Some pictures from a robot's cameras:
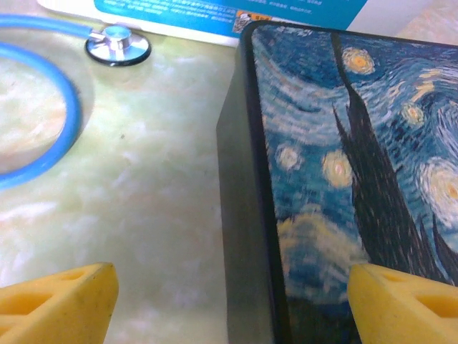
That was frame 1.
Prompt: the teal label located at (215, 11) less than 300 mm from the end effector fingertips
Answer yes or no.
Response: yes

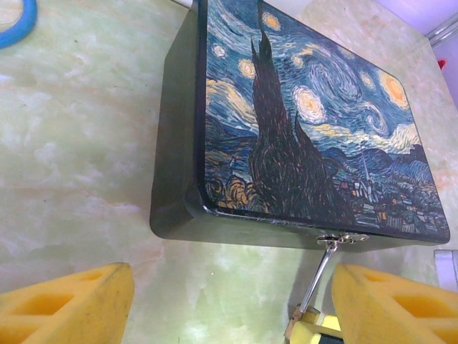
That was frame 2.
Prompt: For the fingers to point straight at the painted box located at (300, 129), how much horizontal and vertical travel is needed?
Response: 45 mm to the right, then 5 mm up

